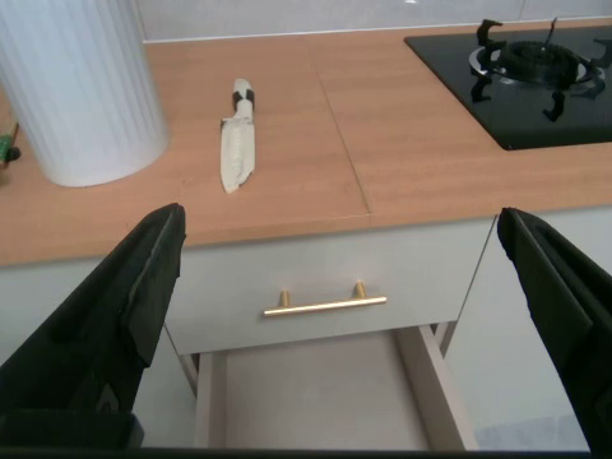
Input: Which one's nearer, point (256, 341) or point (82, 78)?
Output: point (82, 78)
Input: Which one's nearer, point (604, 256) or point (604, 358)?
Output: point (604, 358)
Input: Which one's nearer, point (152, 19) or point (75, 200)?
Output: point (75, 200)
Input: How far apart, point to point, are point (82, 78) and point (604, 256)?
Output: approximately 54.3 cm
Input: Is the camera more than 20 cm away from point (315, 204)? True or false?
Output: true
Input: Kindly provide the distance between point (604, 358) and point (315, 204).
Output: approximately 30.1 cm
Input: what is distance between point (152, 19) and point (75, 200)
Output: approximately 43.6 cm
